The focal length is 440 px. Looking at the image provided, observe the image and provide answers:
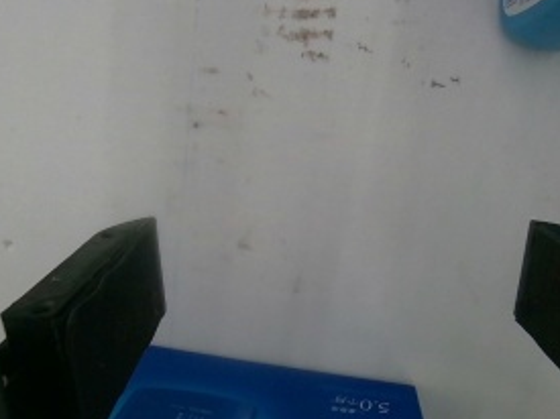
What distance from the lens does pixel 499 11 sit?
0.228 meters

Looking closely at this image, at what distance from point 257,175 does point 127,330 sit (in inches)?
7.23

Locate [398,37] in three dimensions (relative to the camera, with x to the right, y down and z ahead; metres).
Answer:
(0.064, -0.093, 0.237)

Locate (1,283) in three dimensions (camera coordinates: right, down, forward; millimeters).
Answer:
(-185, 49, 298)

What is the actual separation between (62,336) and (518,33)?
0.778ft

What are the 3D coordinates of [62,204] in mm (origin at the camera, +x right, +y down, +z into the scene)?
(-136, -3, 281)

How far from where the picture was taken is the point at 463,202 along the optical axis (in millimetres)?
249

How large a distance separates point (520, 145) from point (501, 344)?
0.120m

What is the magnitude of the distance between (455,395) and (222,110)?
22.5 centimetres

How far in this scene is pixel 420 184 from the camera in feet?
0.819

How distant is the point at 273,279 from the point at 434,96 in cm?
14.1

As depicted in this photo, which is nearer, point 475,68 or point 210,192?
point 475,68

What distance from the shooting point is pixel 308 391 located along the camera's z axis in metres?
0.258

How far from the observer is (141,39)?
255 mm

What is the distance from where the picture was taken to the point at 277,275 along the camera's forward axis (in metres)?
0.271

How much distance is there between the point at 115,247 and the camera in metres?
0.085

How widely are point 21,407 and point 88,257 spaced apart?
0.085 feet

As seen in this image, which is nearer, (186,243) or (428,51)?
(428,51)

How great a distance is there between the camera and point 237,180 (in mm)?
263

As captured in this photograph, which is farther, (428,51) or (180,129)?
(180,129)

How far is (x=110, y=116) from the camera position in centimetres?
26.6
